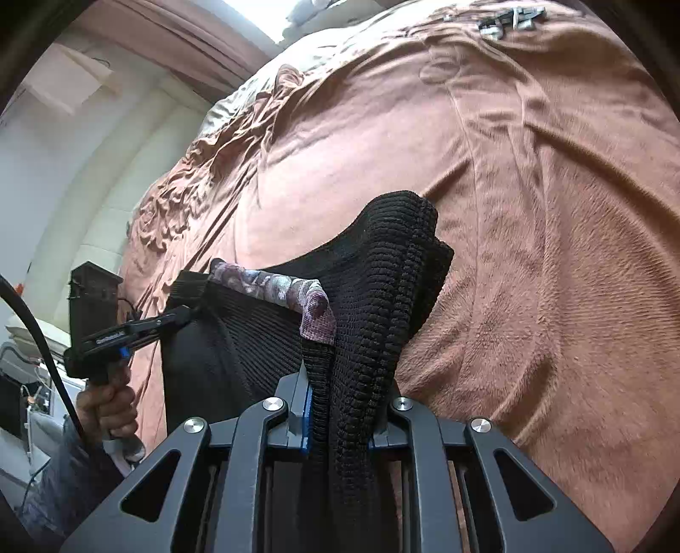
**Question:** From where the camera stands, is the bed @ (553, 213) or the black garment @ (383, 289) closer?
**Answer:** The black garment.

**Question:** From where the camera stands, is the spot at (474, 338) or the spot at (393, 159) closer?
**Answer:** The spot at (474, 338).

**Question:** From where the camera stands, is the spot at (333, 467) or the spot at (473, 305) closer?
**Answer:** The spot at (333, 467).

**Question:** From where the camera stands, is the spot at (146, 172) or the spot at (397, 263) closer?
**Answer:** The spot at (397, 263).

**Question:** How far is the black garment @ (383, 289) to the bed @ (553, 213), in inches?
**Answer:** 4 inches.

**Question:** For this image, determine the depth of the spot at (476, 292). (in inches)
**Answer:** 5 inches.

